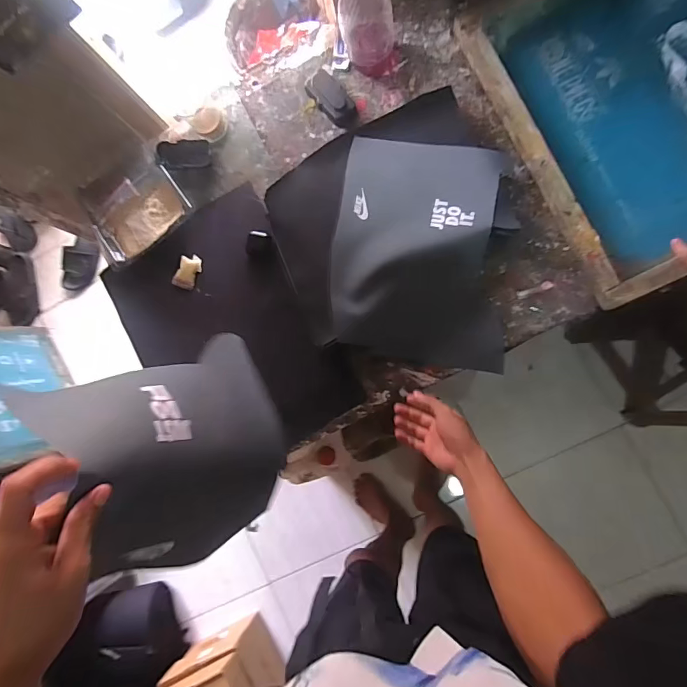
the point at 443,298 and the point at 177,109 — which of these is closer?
the point at 443,298

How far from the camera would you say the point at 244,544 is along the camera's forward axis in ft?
4.339

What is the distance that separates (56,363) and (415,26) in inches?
54.97

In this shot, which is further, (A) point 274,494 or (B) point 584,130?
(A) point 274,494

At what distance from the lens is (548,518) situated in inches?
44.39

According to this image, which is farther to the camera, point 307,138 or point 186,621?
point 186,621

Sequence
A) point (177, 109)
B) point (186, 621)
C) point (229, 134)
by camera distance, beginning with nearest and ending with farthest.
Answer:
1. point (229, 134)
2. point (186, 621)
3. point (177, 109)

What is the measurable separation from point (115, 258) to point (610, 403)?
4.073 ft

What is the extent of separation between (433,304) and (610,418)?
0.750m

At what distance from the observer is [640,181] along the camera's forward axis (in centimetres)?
70.3

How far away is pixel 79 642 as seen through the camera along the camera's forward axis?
45.21 inches

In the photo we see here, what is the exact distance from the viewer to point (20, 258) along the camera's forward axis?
4.797 ft

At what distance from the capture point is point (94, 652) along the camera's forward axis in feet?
3.817

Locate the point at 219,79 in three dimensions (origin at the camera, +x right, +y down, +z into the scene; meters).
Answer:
(-0.481, -1.023, 1.659)

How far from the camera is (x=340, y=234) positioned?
70.8 cm

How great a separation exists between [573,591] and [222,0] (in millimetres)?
1956

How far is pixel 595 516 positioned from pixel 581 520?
3.7cm

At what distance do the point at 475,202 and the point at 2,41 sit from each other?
69.8cm

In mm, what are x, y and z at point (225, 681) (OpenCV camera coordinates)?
(-296, 847, 1071)

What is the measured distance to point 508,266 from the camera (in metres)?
0.720

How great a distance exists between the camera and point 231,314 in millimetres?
786

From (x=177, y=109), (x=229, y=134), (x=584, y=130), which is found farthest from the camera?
(x=177, y=109)

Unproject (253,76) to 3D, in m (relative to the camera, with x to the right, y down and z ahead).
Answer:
(-0.198, -0.591, 0.945)
